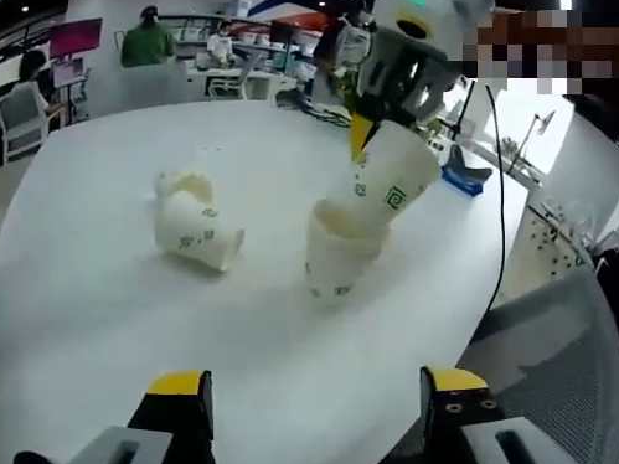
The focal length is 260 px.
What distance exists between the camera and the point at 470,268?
0.40 metres

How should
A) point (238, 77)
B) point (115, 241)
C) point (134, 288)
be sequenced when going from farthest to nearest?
point (238, 77) > point (115, 241) > point (134, 288)

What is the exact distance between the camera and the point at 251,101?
111.0 cm

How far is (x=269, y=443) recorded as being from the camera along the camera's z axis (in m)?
0.15

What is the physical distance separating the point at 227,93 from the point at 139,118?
6.568 feet

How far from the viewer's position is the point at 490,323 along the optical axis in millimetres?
340

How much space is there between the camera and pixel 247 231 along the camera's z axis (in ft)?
1.15

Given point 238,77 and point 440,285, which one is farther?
point 238,77

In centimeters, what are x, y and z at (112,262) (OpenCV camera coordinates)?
(-23.7, 3.1, 24.9)

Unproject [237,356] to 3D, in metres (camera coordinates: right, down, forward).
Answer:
(-0.064, 0.109, 0.207)

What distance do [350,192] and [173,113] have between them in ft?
2.87

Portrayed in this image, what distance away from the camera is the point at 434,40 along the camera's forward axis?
0.14m

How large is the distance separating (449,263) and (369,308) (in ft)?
0.67

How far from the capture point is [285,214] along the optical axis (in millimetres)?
400

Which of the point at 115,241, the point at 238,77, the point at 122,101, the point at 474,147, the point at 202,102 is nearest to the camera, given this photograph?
the point at 115,241

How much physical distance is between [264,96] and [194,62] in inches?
82.99

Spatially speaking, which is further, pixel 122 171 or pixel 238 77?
pixel 238 77

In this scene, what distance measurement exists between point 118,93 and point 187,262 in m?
0.97

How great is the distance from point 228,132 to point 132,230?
18.43 inches

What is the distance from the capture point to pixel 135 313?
21.0 cm

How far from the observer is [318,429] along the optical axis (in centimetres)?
16.7

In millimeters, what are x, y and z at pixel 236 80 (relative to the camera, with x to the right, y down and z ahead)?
(-782, -1644, 2413)
